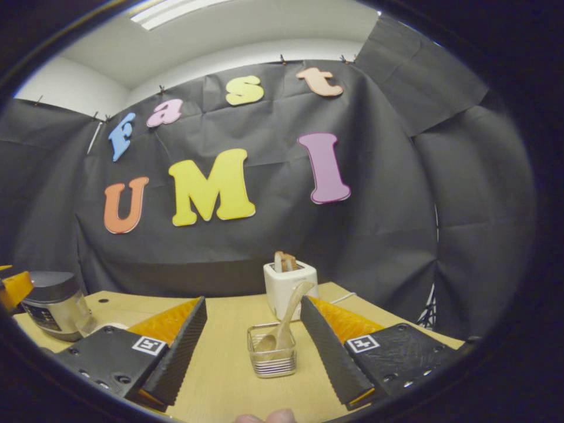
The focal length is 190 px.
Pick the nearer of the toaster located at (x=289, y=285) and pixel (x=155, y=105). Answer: the toaster located at (x=289, y=285)
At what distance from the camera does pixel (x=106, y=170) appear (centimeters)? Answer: 77.5 cm
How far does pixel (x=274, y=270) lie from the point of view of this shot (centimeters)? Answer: 55.5 cm
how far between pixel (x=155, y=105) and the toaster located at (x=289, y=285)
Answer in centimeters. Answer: 134.7 cm
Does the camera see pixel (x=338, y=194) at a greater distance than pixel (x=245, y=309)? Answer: yes
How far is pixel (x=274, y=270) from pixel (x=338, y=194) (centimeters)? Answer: 39.3 cm
